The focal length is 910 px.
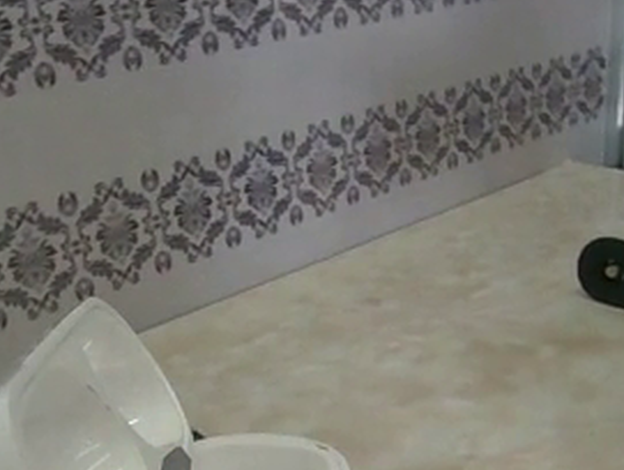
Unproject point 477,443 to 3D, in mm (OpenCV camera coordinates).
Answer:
(82, 103, 446)

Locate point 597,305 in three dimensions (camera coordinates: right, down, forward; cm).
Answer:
(18.3, 4.6, 59.0)

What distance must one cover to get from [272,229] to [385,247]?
10.1cm

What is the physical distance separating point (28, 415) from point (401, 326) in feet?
1.71

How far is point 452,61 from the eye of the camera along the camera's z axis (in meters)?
0.76

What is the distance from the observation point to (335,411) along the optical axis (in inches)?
19.04

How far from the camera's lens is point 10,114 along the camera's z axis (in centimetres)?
51.1

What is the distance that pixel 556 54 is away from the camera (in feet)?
2.82

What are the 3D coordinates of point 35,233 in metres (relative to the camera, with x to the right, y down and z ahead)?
(-0.165, 0.000, 0.535)

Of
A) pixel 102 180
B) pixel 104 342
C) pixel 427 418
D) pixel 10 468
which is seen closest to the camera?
pixel 10 468

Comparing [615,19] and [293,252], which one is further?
[615,19]

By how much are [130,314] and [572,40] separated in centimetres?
51.5

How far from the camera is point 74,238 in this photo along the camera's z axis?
0.55 m

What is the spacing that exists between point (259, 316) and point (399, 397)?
0.476 feet

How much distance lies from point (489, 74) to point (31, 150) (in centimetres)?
42.7

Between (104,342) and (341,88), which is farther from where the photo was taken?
(341,88)

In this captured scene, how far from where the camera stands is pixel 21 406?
0.07 metres

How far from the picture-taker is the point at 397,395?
49.6 cm

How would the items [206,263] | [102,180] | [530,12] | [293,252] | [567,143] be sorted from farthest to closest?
[567,143]
[530,12]
[293,252]
[206,263]
[102,180]

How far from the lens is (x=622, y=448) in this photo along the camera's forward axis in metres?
0.43

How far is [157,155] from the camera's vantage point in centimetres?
58.5

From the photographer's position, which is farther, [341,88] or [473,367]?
[341,88]

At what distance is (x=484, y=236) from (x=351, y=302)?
6.35 inches
